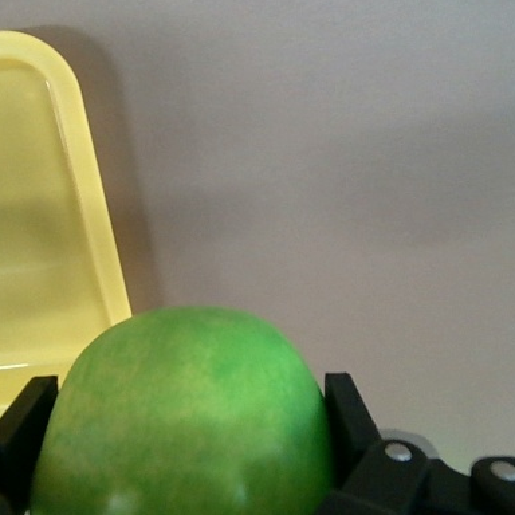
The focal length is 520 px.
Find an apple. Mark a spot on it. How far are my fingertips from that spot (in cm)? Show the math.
Where the fingertips would meet: at (191, 389), depth: about 16.4 cm
Apple: at (188, 413), depth: about 11.2 cm
Forward = object depth - fingertip depth = 11.2 - 16.4 = -5.2 cm
Right of the fingertips: about 0.3 cm
Down from the fingertips: about -1.4 cm
Straight-line distance = sqrt(forward^2 + right^2 + down^2) = sqrt((-5.2)^2 + 0.3^2 + (-1.4)^2) = 5.4 cm
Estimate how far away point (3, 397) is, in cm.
37.5
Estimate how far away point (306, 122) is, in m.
0.32
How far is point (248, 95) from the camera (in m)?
0.31
